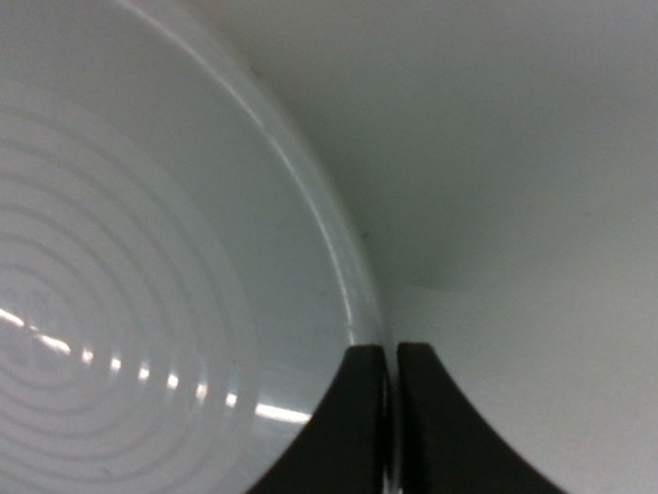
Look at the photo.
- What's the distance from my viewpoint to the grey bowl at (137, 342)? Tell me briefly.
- It's roughly 14.6 cm from the lens.
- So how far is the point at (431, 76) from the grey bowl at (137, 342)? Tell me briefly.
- It comes to 8.8 cm.
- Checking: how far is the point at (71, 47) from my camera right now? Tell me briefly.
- It's 12.3 cm away.
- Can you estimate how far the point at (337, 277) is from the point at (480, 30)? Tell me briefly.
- roughly 5.6 cm
